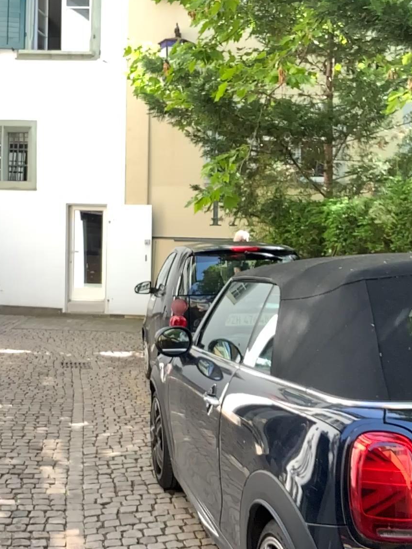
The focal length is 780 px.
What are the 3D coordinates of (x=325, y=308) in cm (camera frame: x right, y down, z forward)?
(40, 11, 259)

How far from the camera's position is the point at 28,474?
4921 millimetres

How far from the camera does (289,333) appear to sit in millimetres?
2647

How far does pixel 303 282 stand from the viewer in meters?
2.72

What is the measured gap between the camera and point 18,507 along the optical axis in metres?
4.31

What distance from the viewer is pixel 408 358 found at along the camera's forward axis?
2266 millimetres

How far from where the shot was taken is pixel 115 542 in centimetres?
383

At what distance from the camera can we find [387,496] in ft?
6.65

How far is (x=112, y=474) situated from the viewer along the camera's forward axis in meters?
4.99

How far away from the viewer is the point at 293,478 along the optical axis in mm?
2194
